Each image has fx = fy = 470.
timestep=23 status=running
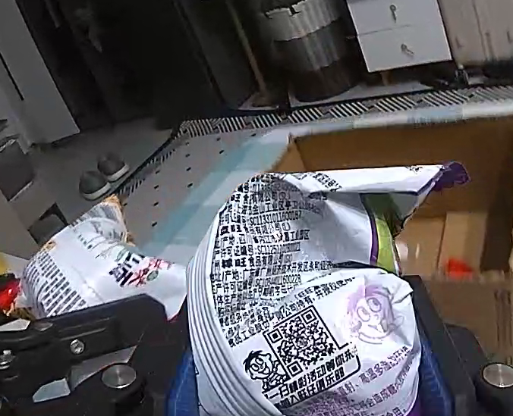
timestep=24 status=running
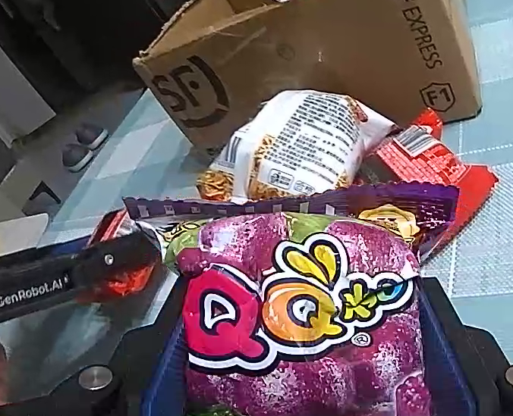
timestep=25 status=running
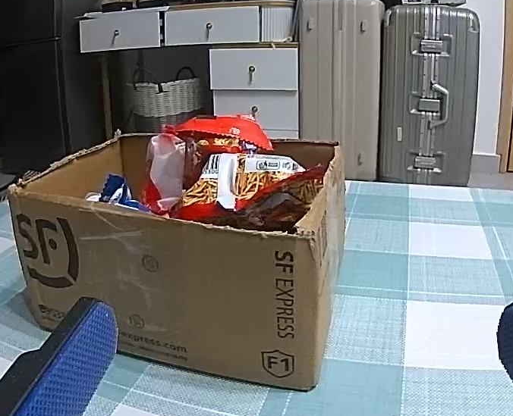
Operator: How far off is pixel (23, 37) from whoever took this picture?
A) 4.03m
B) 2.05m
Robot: B
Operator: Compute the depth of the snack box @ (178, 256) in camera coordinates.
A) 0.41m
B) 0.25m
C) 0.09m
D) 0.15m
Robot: B
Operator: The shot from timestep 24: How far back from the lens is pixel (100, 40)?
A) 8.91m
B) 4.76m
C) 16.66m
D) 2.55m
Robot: D
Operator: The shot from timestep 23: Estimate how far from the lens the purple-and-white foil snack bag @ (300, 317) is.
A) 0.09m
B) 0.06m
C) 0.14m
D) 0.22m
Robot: A
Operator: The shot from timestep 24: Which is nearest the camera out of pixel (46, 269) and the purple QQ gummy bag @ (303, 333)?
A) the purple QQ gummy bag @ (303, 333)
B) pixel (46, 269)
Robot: A
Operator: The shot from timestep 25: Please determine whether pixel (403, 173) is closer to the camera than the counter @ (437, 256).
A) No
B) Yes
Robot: A
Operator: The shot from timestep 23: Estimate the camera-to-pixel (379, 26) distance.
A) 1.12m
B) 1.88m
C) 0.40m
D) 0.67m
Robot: B
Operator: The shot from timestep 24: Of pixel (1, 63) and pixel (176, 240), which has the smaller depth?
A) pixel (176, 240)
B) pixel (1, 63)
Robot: A
